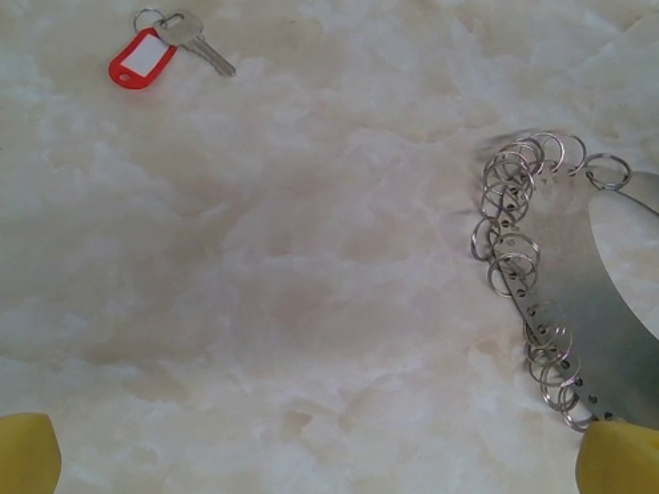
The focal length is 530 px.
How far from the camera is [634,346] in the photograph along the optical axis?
0.841ft

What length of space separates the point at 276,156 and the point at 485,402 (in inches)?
6.22

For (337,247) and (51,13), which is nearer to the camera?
(337,247)

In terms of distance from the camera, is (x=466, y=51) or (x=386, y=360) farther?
(x=466, y=51)

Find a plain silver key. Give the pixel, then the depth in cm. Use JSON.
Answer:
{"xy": [201, 44], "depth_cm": 28.9}

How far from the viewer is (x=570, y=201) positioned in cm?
27.9

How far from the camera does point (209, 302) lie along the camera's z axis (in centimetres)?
24.6

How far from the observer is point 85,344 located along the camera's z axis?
23.4cm

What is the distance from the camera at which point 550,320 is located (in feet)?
0.844

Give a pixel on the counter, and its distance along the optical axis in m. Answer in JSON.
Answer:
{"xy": [297, 262], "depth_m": 0.255}

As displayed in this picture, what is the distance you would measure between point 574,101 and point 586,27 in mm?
55

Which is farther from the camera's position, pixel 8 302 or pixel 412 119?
pixel 412 119

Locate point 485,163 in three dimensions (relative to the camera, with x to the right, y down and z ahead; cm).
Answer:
(8.3, -4.5, 28.2)

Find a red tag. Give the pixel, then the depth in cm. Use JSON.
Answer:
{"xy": [143, 60], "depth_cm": 27.9}

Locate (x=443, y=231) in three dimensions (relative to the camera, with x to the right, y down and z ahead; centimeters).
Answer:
(5.8, -0.8, 26.8)

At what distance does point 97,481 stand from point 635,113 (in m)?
0.334

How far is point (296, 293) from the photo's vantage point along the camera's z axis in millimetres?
251

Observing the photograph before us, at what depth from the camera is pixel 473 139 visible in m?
0.286

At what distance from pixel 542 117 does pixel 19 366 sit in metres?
0.294

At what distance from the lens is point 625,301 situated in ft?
0.866
